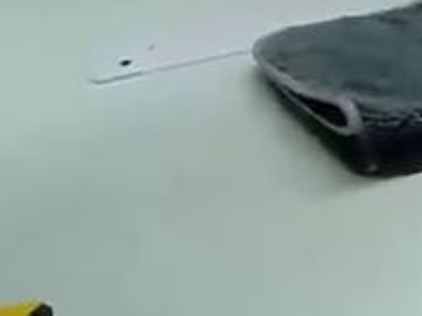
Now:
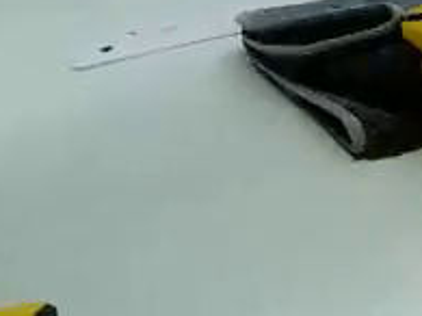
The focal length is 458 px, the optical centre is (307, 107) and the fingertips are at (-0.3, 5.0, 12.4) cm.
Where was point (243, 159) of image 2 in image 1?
[256, 174]
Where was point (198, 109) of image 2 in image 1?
[208, 124]
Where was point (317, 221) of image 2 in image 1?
[328, 236]
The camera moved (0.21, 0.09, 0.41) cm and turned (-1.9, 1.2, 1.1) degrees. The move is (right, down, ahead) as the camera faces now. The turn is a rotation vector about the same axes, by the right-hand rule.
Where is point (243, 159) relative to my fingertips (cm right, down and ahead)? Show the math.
In image 1: (256, 174)
Lens distortion: small
Corrected for the turn = (256, 174) rotated by (1.9, -1.2, -1.1) degrees = (248, 160)
Disparity in x = 248 - 243 = 5 px, too small to triangulate
Estimated depth: about 22.7 cm
Right of the camera = (x - centre x) * depth / focal length = (243 - 307) * 22.7 / 458 = -3.2 cm
Down from the camera = (y - centre y) * depth / focal length = (159 - 107) * 22.7 / 458 = 2.6 cm
Offset = (right, down, depth) - fingertips = (-3.2, 2.6, 22.7) - (-0.3, 5.0, 12.4) = (-2.9, -2.4, 10.3) cm
If I closed now, would that point be between the fingertips? no
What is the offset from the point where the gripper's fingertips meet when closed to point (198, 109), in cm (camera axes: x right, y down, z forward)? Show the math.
In image 1: (208, 124)
Lens distortion: small
Corrected for the turn = (208, 124) rotated by (1.9, -1.2, -1.1) degrees = (198, 111)
Disparity in y = 111 - 109 = 2 px, too small to triangulate
Estimated depth: about 26.8 cm
Right of the camera = (x - centre x) * depth / focal length = (198 - 307) * 26.8 / 458 = -6.4 cm
Down from the camera = (y - centre y) * depth / focal length = (109 - 107) * 26.8 / 458 = 0.1 cm
Offset = (right, down, depth) - fingertips = (-6.4, 0.1, 26.8) - (-0.3, 5.0, 12.4) = (-6.1, -4.9, 14.4) cm
If I closed now, would that point be between the fingertips? no
